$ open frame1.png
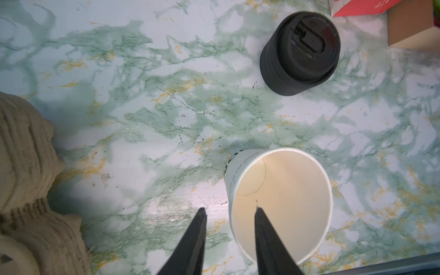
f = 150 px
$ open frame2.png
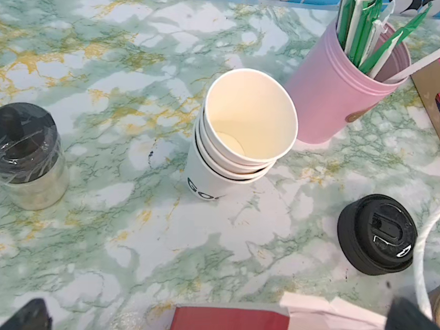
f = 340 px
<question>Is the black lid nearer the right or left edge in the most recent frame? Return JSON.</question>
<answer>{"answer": "right"}</answer>
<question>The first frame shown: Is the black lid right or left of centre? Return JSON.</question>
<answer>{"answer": "right"}</answer>
